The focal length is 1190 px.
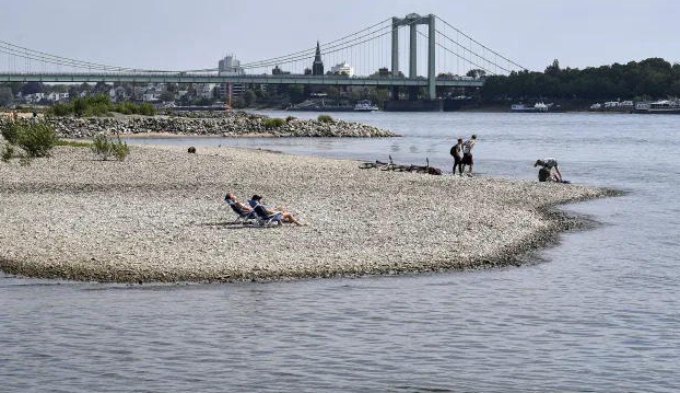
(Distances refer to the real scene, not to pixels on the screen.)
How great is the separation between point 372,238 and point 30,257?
6.29 m

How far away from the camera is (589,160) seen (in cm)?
6056

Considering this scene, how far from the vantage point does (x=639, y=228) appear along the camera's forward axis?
2725 cm

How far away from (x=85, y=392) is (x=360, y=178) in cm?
2468

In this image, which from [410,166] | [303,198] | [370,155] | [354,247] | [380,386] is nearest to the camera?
[380,386]

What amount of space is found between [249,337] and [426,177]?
75.6 ft

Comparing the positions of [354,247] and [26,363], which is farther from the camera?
[354,247]

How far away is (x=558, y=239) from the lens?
24425 millimetres

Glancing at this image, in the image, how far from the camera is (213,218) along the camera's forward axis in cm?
2441

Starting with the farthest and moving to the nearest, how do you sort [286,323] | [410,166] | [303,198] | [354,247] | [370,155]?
[370,155] → [410,166] → [303,198] → [354,247] → [286,323]

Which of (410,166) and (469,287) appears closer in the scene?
(469,287)

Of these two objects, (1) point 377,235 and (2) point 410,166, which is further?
(2) point 410,166

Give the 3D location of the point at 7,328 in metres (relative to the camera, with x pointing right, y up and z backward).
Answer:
(-4.25, -1.69, -15.13)

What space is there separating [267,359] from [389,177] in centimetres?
2353

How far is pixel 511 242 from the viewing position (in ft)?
75.0

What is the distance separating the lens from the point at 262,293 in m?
17.4

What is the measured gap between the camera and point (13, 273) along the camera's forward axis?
18734 mm

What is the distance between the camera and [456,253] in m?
21.0

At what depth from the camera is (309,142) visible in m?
76.9

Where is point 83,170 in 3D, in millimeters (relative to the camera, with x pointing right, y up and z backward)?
(-8230, 842, -38067)

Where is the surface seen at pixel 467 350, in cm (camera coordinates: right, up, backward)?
(155, -187, -1447)

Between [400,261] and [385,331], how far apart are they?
4638 millimetres

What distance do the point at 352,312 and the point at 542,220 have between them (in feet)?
38.0
